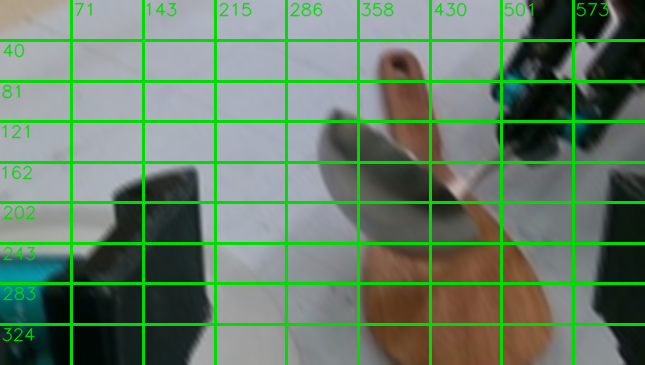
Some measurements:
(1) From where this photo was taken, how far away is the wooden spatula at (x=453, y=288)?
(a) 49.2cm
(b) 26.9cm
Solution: b
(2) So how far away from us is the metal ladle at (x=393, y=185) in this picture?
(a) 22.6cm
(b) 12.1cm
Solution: a
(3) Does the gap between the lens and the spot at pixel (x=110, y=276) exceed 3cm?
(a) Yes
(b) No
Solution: a
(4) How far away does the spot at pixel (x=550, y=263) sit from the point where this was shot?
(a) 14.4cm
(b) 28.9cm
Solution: b
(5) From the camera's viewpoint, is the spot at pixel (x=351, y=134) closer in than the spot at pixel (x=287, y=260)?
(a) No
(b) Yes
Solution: b
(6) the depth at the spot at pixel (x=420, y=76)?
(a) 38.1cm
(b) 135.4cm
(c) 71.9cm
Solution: a
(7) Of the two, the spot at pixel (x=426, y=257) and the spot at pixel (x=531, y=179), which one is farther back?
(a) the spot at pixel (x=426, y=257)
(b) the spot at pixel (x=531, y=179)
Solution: b
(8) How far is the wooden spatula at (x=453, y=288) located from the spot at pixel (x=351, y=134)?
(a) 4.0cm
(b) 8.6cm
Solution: b
